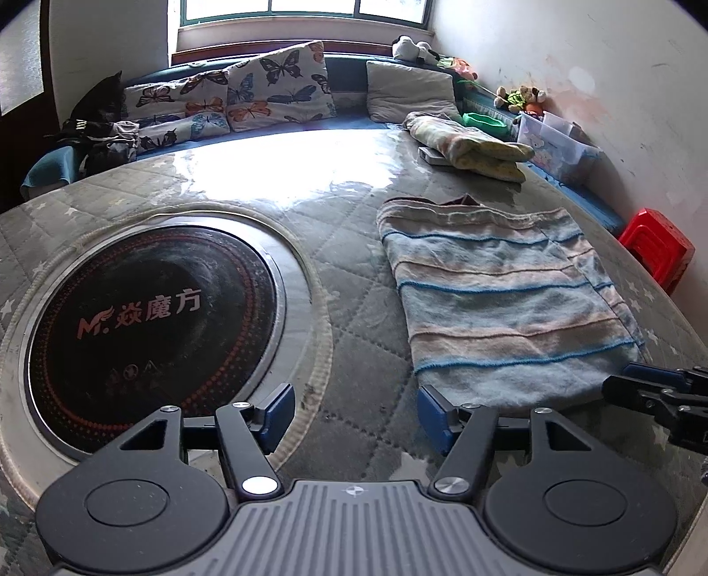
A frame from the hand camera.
### Give the pixel coordinates of a folded yellowish cloth.
(469, 144)

### Can the camera see the whole inset round cooktop right now?
Yes

